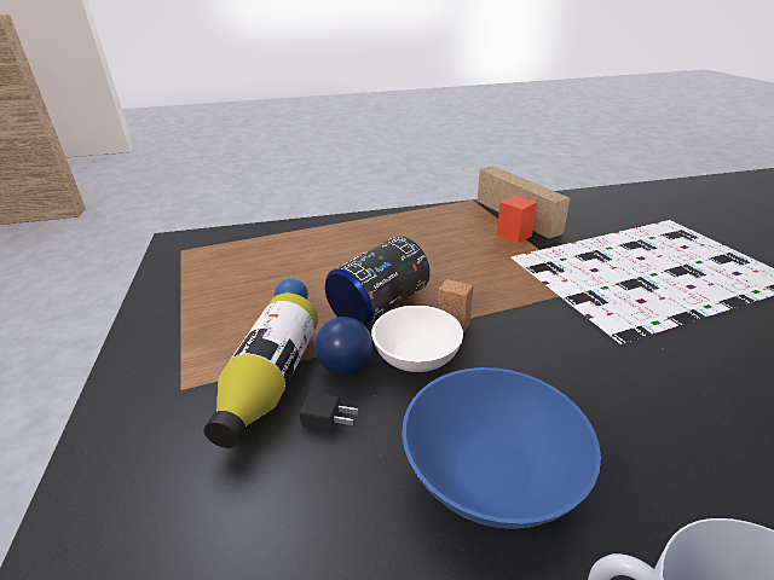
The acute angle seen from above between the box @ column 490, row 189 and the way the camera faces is 28 deg.
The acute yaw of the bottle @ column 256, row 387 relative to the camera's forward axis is 12 deg.
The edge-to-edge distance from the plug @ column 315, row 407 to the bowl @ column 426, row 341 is 58 mm.
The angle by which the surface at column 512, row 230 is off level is 90 deg.
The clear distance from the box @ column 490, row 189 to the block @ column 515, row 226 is 15 mm.
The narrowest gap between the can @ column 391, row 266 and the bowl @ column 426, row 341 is 9 mm.
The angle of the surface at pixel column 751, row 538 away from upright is 0 deg.
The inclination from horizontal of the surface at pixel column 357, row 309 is 90 deg.
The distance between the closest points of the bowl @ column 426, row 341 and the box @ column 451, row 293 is 10 mm.
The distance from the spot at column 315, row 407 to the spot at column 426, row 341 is 152 mm.
